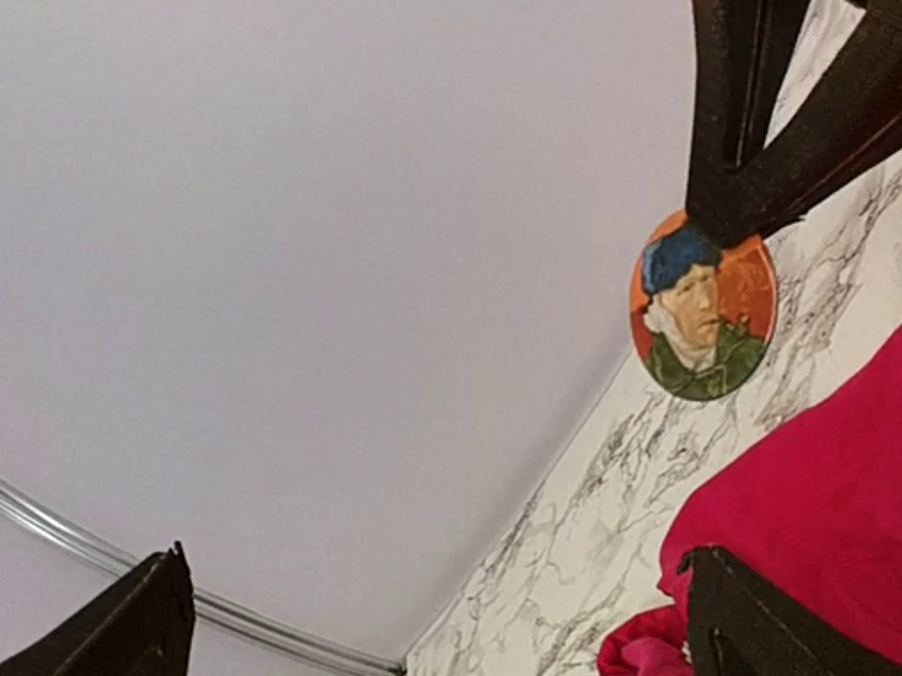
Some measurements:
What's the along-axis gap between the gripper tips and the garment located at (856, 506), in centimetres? Looks like 10.9 centimetres.
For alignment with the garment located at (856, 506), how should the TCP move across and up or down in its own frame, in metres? Go 0.217 metres to the right and 0.119 metres down.
